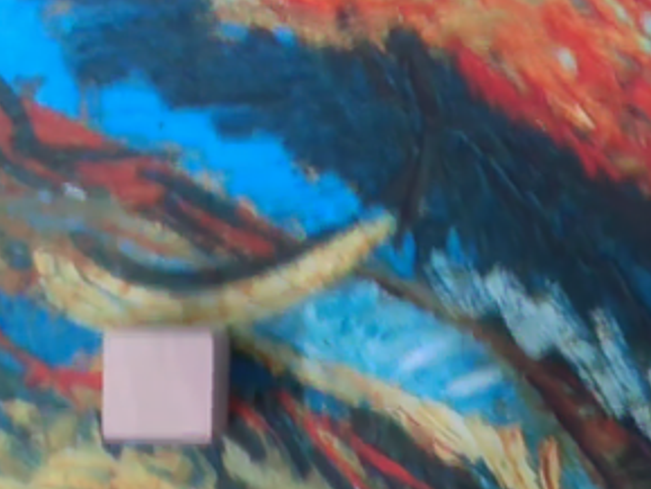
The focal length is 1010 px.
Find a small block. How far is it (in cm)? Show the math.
Position in the image: (165, 363)
Endpoints: (164, 330), (164, 442)
Size in the image = 442 − 330 = 112 px
Real size ≈ 3.1 cm
Distance = focal length × real size ÷ size in the image = 1010 × 3.1 ÷ 112 = 28.0 cm
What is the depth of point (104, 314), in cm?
29.8
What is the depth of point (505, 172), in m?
0.297
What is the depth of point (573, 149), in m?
0.296
